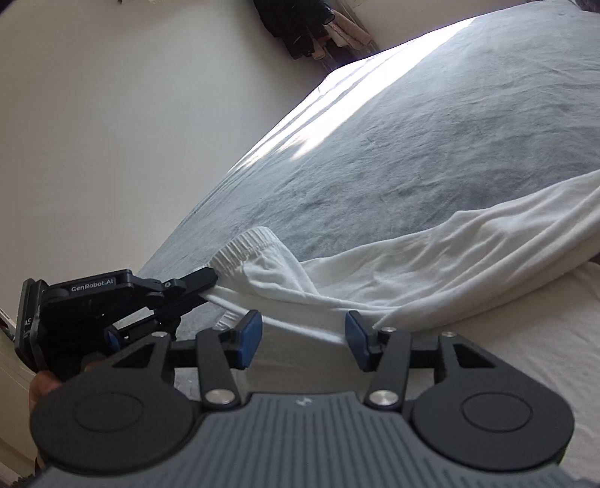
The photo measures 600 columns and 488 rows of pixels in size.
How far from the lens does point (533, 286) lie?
0.114 metres

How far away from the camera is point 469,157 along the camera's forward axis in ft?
0.750

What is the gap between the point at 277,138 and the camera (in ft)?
3.122

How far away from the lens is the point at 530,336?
0.102 m

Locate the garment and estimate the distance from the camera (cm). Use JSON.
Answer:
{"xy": [431, 259], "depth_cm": 17.8}

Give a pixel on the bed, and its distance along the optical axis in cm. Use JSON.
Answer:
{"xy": [431, 131], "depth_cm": 30.9}

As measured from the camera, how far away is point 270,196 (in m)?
0.527

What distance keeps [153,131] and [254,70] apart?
3.212ft

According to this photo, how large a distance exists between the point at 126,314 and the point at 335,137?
19.37 inches

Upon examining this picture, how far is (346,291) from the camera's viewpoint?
20.9cm

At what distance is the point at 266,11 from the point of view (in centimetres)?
175.6

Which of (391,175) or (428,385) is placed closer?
(428,385)

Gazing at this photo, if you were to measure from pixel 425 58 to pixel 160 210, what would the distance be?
148.2cm

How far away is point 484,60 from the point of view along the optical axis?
1.192 ft

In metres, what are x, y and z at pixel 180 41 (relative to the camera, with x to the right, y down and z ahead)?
(-0.865, -1.479, 1.427)

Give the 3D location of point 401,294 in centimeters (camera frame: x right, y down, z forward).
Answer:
(6.2, 2.8, 16.6)

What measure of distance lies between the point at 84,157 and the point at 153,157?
0.429 metres

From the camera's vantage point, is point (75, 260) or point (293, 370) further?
point (75, 260)

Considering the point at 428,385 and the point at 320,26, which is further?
the point at 320,26
